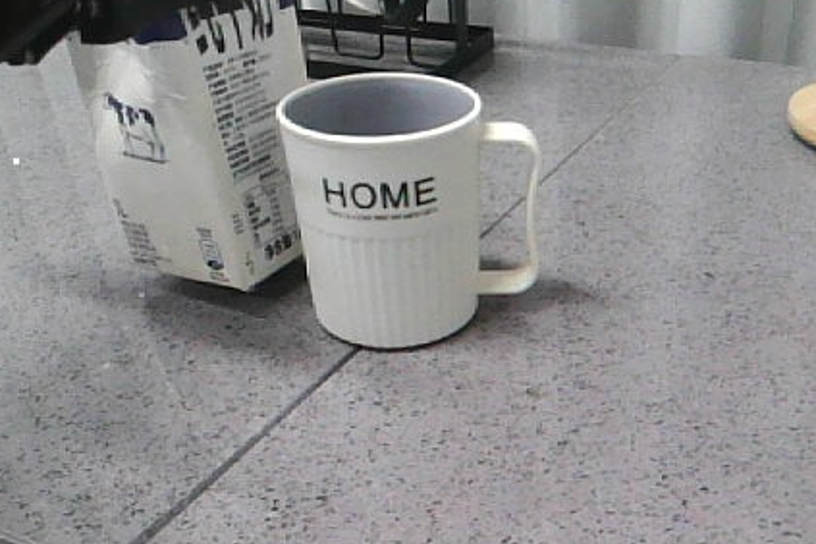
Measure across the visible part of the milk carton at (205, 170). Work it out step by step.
Physical size ≈ 11.4 cm
Edges: (180, 12), (224, 284)
Apparent size = √((224 - 180)² + (284 - 12)²) = 276 px
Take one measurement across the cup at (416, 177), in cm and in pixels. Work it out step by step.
Physical size ≈ 11.5 cm
Edges: (397, 74), (447, 335)
Apparent size = √((447 - 397)² + (335 - 74)²) = 266 px
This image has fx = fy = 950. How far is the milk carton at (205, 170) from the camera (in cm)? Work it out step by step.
Distance from the camera = focal length · physical size / apparent size = 950 · 11.4 / 276 = 39.2 cm
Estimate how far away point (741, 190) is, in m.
0.55
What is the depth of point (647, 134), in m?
0.62
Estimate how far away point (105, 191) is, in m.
0.55
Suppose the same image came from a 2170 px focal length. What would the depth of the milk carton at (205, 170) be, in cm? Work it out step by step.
Distance from the camera = focal length · physical size / apparent size = 2170 · 11.4 / 276 = 89.6 cm
